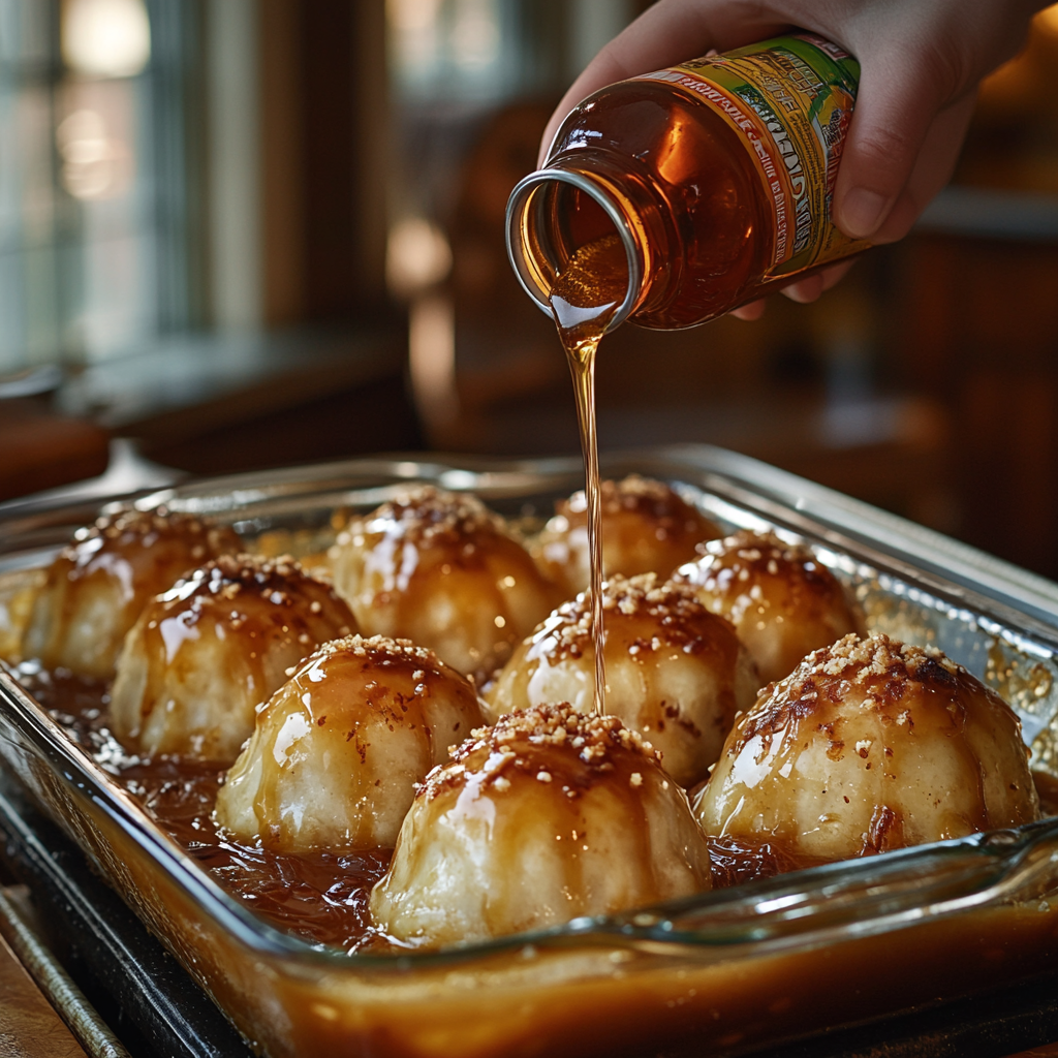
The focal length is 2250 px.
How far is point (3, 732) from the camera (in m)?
0.556
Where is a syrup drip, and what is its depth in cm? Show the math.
Location: (580, 345)
Opposite edges: (588, 244), (597, 713)
Apparent size = √((597 - 588)² + (713 - 244)²) = 469 px
True size ≈ 11.9 cm
Distance from the camera = focal length × true size / apparent size = 2250 × 11.9 / 469 = 57.1 cm
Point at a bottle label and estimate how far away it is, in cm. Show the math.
Location: (785, 132)
Opposite edges: (757, 43), (826, 259)
Apparent size = √((826 - 757)² + (259 - 43)²) = 227 px
True size ≈ 5.5 cm
Distance from the camera = focal length × true size / apparent size = 2250 × 5.5 / 227 = 54.5 cm
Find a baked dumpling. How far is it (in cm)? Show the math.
Location: (870, 755)
Opposite edges: (711, 778), (1019, 740)
Apparent size = √((1019 - 711)² + (778 - 740)²) = 310 px
True size ≈ 7.6 cm
Distance from the camera = focal length × true size / apparent size = 2250 × 7.6 / 310 = 55.2 cm
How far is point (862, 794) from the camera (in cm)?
54.5
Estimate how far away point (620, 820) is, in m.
0.501
